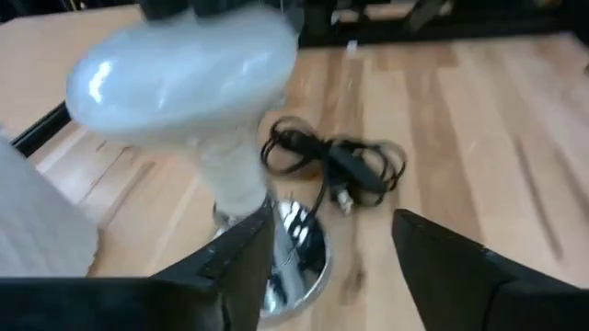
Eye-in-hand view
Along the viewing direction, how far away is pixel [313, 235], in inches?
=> 9.1 inches
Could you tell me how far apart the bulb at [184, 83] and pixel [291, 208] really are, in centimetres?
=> 16.1 centimetres
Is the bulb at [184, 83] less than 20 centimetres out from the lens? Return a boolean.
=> true
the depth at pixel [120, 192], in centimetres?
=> 32.1 centimetres
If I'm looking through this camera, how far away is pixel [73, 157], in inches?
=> 15.0 inches
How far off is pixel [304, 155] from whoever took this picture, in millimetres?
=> 294 millimetres
